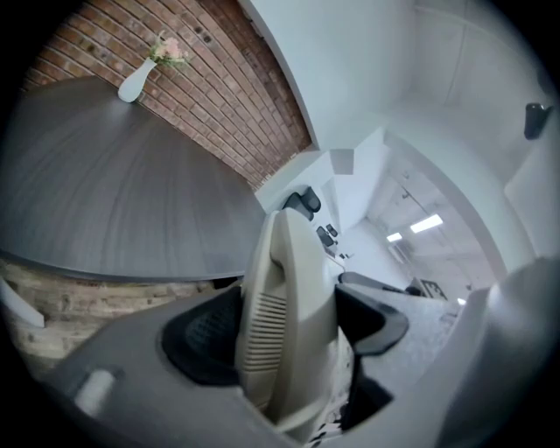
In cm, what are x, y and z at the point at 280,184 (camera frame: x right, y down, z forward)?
(-3.3, -37.6, 123.2)

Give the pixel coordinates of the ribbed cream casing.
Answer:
(284, 324)

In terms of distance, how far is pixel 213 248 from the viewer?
1.054 ft

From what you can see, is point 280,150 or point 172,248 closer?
point 172,248

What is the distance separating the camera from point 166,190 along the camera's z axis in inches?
11.40

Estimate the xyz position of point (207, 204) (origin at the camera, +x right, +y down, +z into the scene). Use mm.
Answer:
(-271, -68, 429)

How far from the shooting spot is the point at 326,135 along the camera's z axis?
102.1 cm

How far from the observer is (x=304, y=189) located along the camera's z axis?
4.558ft

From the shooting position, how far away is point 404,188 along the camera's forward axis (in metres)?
2.389

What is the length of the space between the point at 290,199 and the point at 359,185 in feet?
5.777

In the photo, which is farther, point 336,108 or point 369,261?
point 369,261

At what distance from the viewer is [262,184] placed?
130.9 centimetres

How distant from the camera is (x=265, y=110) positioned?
0.752m

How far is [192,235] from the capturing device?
286 millimetres

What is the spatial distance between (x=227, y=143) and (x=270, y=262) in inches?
39.79

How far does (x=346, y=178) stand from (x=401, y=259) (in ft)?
16.177

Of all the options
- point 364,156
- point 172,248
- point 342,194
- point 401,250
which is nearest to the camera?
point 172,248

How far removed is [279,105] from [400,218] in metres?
4.529
